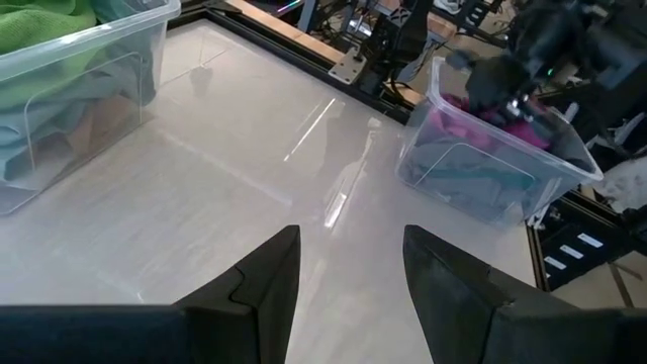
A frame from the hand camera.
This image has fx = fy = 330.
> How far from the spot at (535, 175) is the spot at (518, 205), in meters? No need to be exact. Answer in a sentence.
The Euclidean distance from the spot at (518, 205) to the spot at (535, 175) measures 0.06 meters.
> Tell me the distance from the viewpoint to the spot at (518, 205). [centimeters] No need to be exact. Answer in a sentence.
The spot at (518, 205) lies at roughly 48 centimeters from the camera.
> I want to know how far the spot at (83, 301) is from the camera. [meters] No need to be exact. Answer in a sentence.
The depth of the spot at (83, 301) is 0.27 meters.
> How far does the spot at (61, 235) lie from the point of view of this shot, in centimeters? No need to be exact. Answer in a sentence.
Relative to the camera, the spot at (61, 235) sits at a depth of 29 centimeters.
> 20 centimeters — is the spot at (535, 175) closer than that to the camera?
no
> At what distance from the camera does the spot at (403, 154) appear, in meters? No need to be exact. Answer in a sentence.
Seen from the camera, the spot at (403, 154) lies at a depth of 0.52 meters.
